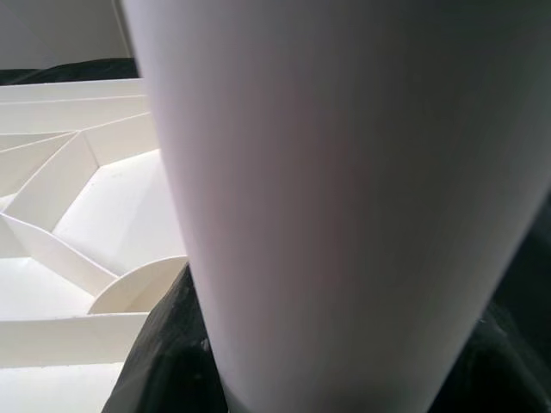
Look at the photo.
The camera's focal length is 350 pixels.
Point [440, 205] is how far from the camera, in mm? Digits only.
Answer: 45
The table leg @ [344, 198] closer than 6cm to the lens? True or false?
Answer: true
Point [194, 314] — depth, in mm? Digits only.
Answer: 63
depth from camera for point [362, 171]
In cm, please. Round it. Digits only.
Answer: 4
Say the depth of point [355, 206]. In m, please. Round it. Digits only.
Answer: 0.04
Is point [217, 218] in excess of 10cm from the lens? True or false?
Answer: false
